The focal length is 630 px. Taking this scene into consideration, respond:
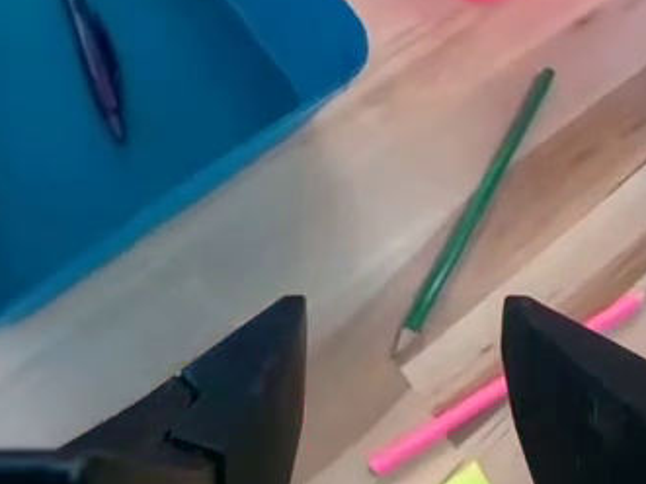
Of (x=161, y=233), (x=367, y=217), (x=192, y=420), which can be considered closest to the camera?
(x=192, y=420)

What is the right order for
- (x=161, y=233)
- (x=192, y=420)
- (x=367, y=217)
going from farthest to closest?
(x=367, y=217)
(x=161, y=233)
(x=192, y=420)

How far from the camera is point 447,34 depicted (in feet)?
1.068

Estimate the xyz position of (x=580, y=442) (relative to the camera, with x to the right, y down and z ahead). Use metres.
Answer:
(0.032, 0.025, 0.078)

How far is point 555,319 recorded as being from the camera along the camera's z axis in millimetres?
95

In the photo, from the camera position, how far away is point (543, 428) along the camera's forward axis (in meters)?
0.088

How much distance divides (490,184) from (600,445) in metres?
0.250

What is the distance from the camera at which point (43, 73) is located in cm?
27.5

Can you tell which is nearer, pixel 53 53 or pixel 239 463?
pixel 239 463

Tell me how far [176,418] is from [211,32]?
0.261 meters

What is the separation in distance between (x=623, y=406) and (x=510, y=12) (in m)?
0.313

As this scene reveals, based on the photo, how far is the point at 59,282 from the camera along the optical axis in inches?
8.92

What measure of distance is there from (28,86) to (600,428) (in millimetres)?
270

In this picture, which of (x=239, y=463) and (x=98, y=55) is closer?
(x=239, y=463)

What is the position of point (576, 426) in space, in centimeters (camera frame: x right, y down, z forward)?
(3.2, 2.3, 7.9)

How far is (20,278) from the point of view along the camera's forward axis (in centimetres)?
26.0

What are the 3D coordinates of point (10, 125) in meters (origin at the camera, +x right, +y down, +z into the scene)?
(-0.130, -0.049, 0.269)

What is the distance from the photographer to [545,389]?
8.8 cm

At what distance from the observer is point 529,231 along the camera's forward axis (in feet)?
1.032

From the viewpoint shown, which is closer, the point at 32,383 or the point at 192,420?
the point at 192,420

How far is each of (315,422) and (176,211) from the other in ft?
0.351

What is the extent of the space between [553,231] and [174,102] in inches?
7.71

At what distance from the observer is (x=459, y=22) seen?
1.079 ft
